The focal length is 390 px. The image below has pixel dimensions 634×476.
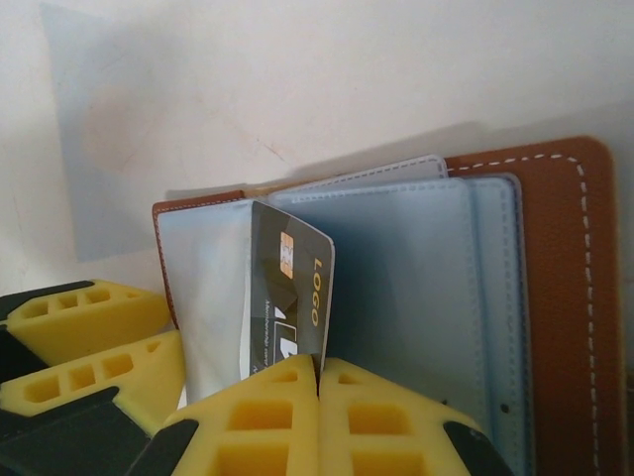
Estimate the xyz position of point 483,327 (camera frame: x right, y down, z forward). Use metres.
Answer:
(0.034, 0.018, 0.079)

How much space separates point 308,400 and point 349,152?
62 mm

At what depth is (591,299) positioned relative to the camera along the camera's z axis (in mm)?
69

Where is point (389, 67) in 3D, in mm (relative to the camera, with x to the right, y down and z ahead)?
(18, -40, 91)

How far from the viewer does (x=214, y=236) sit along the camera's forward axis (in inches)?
5.40

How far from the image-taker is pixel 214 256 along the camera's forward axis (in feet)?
0.455

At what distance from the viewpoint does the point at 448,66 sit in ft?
0.270

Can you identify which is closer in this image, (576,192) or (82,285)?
(576,192)

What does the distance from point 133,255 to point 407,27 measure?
0.587ft

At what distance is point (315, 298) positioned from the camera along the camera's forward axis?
0.310ft

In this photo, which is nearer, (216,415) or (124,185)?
(216,415)

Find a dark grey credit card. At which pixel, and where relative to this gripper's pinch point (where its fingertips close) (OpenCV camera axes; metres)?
(287, 297), offset (-0.009, -0.017, 0.012)

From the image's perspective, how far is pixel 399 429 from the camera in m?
0.069

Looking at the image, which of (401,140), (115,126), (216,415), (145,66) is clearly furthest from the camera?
(115,126)

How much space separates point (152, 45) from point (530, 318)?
0.552 feet

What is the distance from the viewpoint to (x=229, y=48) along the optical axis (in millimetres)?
128

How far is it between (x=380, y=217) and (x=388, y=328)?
1.06 inches

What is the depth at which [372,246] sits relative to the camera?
0.093 m
